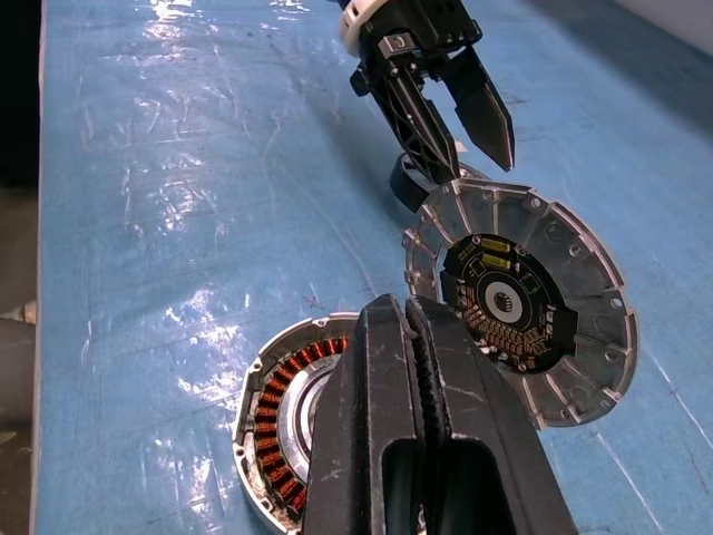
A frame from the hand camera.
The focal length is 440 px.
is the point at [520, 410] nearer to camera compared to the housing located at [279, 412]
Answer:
Yes
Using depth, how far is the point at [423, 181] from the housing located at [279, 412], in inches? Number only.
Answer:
6.7
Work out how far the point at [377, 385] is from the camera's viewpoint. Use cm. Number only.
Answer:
6.8
